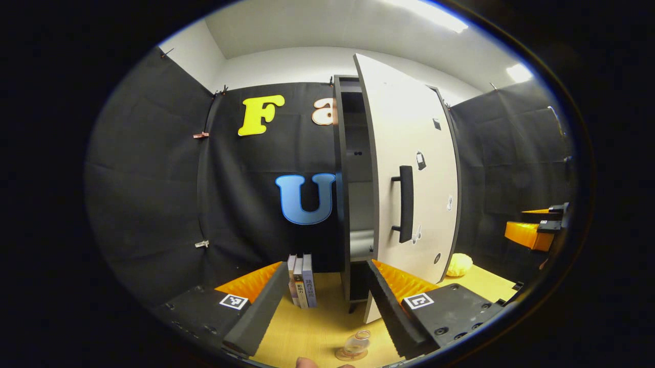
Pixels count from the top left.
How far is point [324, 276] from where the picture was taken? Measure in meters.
0.777 meters

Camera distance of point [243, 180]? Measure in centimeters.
82.2 centimeters

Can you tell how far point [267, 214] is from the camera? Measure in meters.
0.827 meters

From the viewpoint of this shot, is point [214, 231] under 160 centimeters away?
yes

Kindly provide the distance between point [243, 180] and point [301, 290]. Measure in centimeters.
68.1 centimeters

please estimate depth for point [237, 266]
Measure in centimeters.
78.9 centimeters

